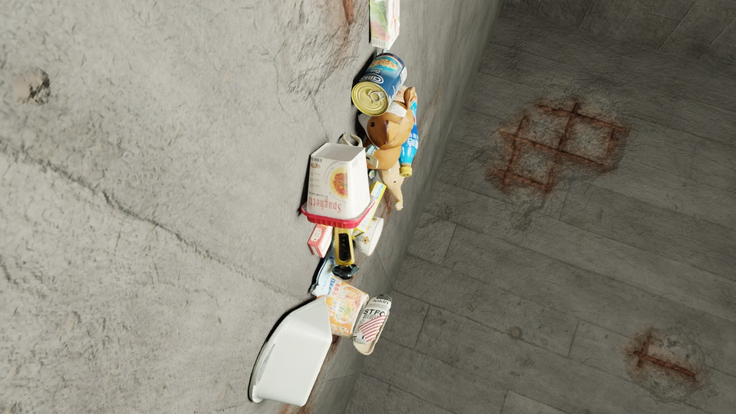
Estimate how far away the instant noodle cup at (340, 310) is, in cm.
134.8
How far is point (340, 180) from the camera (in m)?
0.876
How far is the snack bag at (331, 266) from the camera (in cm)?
123.7
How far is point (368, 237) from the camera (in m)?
1.437
